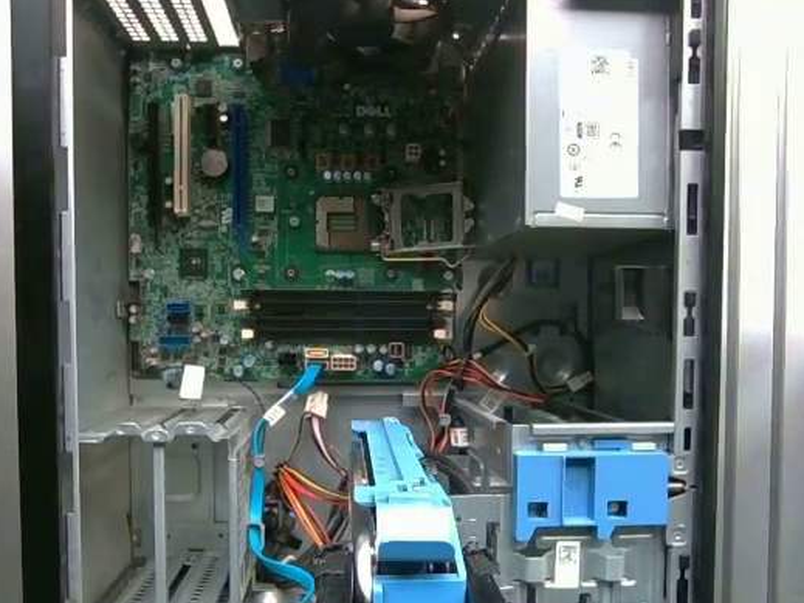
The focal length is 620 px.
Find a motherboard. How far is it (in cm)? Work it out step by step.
Position in the image: (299, 208)
Edges: (129, 215), (468, 222)
Apparent size = √((468 - 129)² + (222 - 215)²) = 339 px
True size ≈ 24.8 cm
Distance = focal length × true size / apparent size = 620 × 24.8 / 339 = 45.4 cm
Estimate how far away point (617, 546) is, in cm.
32.8
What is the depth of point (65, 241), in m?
0.302
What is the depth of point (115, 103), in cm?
43.3
